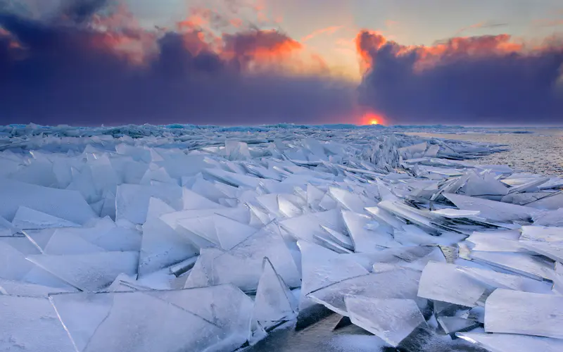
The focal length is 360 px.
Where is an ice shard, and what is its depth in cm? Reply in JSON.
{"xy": [370, 289], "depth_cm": 158.3}
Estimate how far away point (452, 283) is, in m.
1.589
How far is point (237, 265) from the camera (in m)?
1.703
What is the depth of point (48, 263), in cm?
167.9
